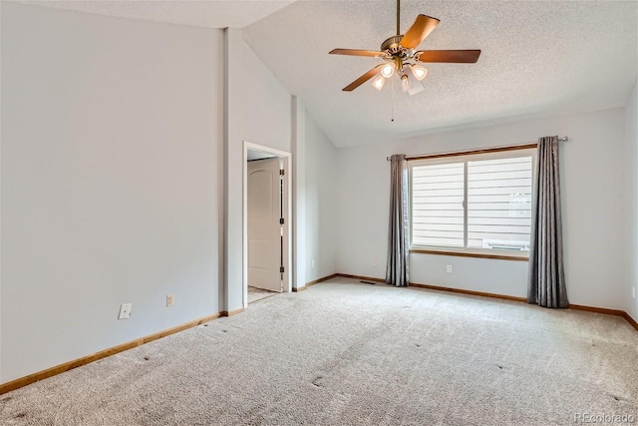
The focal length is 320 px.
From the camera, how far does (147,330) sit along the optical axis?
120 inches

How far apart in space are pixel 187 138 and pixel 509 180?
166 inches

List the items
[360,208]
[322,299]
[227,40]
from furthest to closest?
1. [360,208]
2. [322,299]
3. [227,40]

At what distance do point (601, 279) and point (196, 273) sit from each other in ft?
15.7

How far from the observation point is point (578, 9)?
2719 mm

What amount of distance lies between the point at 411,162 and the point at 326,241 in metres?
1.99

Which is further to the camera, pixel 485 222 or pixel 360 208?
pixel 360 208

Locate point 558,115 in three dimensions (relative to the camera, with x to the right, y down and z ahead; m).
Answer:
(3.06, -1.25, 4.05)

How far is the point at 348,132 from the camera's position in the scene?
5.38 m

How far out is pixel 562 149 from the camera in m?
4.04

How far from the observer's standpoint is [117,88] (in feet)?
9.21

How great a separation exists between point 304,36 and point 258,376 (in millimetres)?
3498

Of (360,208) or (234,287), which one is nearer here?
(234,287)

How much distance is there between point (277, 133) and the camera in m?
4.50

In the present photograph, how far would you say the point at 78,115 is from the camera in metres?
2.57

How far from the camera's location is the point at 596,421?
1.88 m

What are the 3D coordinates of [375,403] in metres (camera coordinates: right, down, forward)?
(0.37, 1.24, 2.06)

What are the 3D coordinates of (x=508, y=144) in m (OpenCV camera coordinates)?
(2.64, -0.96, 4.41)

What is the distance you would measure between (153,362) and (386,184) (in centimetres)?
413

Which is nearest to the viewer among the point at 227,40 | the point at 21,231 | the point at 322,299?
the point at 21,231

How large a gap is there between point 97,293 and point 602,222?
17.9 ft

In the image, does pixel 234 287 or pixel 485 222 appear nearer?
pixel 234 287

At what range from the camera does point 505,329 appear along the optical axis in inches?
131
